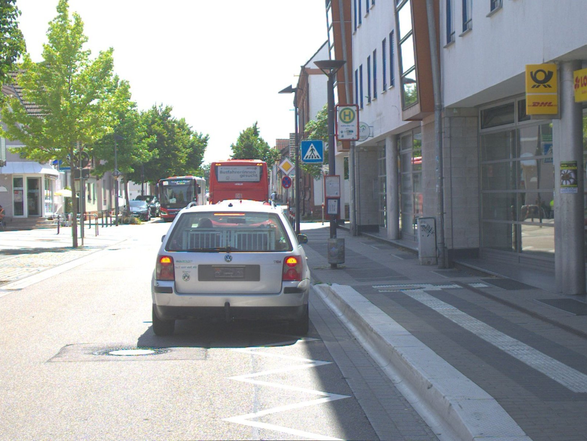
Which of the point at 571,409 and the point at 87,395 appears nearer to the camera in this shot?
the point at 571,409

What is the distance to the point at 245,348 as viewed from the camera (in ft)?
42.1

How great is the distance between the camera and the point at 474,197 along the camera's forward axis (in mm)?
24993

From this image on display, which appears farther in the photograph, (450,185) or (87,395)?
(450,185)

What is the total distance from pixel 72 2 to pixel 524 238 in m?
21.4

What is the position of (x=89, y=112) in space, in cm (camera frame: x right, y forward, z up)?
(-678, 4173, 356)

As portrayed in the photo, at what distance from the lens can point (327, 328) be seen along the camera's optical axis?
14889 millimetres

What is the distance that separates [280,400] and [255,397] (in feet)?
0.70

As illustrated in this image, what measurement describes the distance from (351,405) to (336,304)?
358 inches

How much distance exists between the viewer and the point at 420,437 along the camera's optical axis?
321 inches

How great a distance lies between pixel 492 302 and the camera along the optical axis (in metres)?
16.0

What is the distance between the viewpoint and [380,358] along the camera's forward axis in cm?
1198

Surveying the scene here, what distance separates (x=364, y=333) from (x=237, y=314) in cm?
208

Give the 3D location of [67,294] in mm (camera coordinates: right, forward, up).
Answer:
(-3679, 20393, -1203)

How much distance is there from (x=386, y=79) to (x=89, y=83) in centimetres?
979

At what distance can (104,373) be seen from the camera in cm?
1104

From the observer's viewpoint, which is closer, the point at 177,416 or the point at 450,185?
the point at 177,416

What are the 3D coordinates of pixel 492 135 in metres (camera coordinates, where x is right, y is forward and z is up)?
(3.93, 24.85, 1.67)

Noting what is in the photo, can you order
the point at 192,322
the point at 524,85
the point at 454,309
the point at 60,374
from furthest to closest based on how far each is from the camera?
the point at 524,85, the point at 454,309, the point at 192,322, the point at 60,374

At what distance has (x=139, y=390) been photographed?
10079 millimetres

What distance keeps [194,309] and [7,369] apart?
2205 millimetres

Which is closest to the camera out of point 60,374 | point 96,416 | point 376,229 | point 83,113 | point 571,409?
point 571,409

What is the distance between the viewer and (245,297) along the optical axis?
42.2 feet
